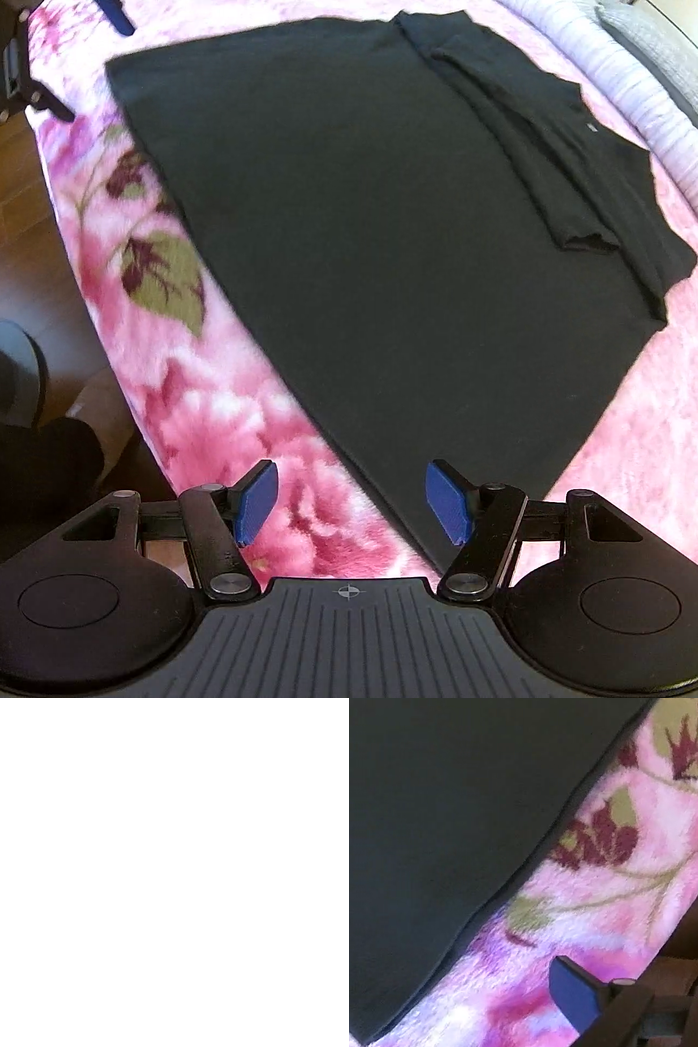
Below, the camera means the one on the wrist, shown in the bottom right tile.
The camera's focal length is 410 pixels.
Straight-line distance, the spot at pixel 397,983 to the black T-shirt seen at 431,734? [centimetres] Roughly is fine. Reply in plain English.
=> Around 14 cm.
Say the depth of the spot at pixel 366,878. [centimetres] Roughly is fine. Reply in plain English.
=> Roughly 21 cm.
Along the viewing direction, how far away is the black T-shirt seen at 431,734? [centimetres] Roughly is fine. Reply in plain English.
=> I'd say 23 cm.
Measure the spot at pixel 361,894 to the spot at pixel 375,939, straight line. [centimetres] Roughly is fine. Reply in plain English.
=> Straight line: 3 cm.
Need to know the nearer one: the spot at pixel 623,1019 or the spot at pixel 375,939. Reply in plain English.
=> That's the spot at pixel 623,1019.
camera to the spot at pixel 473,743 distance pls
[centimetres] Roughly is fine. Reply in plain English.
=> That's 22 cm.
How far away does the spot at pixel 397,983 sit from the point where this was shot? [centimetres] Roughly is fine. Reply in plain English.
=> 20 cm or so.
